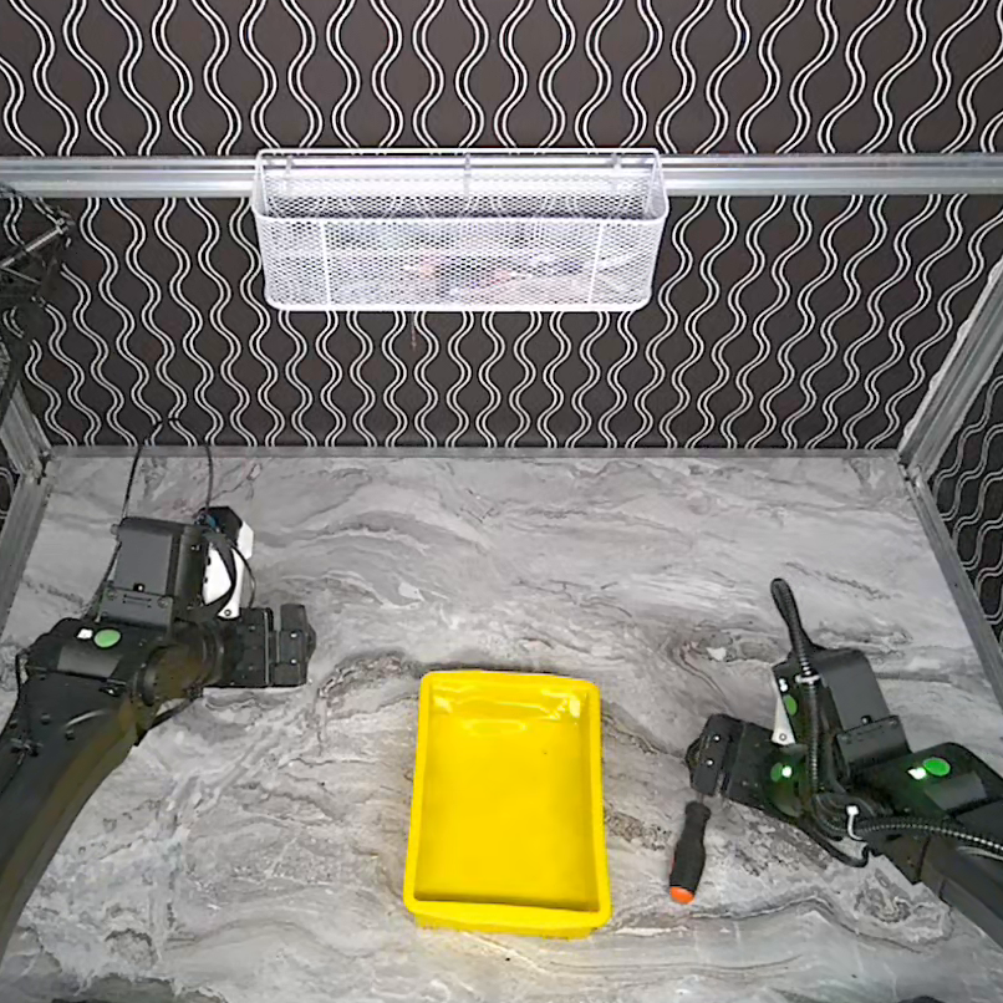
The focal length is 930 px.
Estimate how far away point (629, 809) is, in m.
0.93
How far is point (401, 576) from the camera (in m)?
1.11
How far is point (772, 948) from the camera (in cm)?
84.0
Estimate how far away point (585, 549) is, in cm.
113.8
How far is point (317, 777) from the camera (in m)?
0.94
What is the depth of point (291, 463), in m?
1.23
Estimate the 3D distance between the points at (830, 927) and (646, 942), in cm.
17.2
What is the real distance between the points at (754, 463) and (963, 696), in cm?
37.8
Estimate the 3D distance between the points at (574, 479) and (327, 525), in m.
0.33
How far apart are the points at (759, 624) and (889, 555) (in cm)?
20.7
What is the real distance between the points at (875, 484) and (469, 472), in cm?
52.3
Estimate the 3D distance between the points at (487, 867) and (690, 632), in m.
0.37
